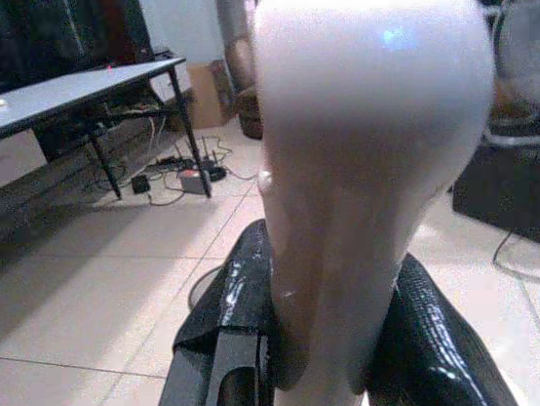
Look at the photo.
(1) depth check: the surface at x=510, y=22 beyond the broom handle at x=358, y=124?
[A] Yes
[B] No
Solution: A
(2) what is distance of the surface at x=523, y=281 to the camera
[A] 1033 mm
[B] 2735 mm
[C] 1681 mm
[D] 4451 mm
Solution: A
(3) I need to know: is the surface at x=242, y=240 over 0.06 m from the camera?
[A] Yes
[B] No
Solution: A
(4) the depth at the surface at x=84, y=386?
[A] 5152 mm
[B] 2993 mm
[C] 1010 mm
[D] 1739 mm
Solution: C
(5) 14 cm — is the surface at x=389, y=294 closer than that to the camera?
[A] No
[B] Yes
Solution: B
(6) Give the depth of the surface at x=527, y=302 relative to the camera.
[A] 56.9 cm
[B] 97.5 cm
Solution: B
